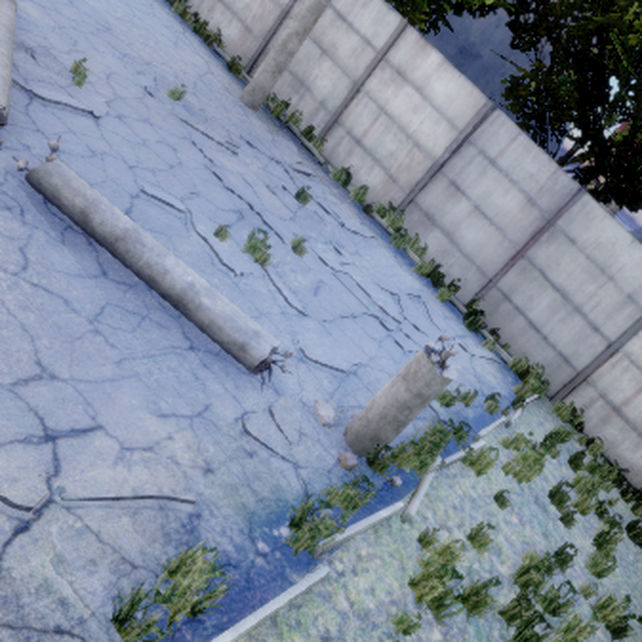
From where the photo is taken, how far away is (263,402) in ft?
21.4

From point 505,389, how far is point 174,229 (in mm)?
7003

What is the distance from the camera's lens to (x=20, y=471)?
4.30 meters

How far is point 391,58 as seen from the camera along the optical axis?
14663mm

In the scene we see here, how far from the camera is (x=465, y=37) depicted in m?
75.3

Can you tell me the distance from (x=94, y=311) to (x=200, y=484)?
77.8 inches

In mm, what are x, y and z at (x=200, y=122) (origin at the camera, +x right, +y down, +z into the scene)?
(-2098, -3622, 11819)

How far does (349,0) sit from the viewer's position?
15096mm

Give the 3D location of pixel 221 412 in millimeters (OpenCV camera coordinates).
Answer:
(-898, 875, 6001)

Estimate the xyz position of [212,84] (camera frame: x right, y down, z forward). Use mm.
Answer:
(-2273, -5200, 14207)

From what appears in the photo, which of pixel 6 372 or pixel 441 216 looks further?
pixel 441 216

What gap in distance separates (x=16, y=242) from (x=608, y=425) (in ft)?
37.3

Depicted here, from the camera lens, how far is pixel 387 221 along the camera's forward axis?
1451cm

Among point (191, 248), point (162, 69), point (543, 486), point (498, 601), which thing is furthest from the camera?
point (162, 69)

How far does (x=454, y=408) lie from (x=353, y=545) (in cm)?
414

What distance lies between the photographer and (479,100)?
1357 centimetres

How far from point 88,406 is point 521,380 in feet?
32.3

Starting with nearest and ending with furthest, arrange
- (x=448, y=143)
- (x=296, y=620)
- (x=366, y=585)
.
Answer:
(x=296, y=620) < (x=366, y=585) < (x=448, y=143)

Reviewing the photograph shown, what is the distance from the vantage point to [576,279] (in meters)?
12.6

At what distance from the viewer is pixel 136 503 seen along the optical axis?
4.67 m

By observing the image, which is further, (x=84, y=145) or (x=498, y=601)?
(x=84, y=145)

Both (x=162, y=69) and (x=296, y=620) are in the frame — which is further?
(x=162, y=69)

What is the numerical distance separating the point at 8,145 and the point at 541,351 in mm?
10436
